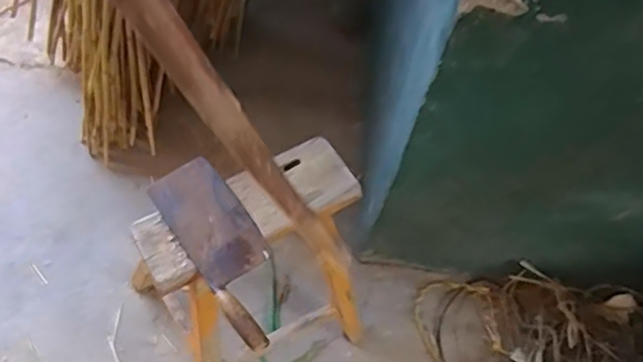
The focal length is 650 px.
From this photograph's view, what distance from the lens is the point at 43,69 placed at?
1663 millimetres

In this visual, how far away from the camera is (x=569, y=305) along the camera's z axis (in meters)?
1.365

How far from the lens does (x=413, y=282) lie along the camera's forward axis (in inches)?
55.77

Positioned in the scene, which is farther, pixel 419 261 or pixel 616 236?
pixel 419 261

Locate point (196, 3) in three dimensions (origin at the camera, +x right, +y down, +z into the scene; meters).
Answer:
(-0.296, -0.416, 1.513)

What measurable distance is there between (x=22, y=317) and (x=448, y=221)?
0.898m

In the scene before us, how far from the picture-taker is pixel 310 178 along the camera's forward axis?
3.349 feet

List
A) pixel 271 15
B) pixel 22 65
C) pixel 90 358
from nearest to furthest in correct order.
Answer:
1. pixel 90 358
2. pixel 22 65
3. pixel 271 15

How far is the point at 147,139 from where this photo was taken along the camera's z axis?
1503 mm

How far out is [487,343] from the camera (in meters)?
1.369

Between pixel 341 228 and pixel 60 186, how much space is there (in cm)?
67.2

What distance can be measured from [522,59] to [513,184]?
1.034 ft

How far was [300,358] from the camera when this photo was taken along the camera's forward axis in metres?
1.318

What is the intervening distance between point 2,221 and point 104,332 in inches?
14.76

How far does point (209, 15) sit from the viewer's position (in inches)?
62.21

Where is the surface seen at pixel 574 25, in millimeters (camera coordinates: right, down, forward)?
(286, -179, 810)

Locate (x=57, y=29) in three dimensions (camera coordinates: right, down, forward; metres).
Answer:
(-0.655, -0.378, 1.550)

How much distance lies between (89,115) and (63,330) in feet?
1.596

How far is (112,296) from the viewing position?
4.446ft

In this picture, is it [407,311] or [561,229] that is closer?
[561,229]

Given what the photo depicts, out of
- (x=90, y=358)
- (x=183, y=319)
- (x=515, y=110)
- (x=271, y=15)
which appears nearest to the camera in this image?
(x=515, y=110)

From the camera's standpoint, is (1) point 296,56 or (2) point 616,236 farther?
(1) point 296,56

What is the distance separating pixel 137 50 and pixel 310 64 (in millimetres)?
620
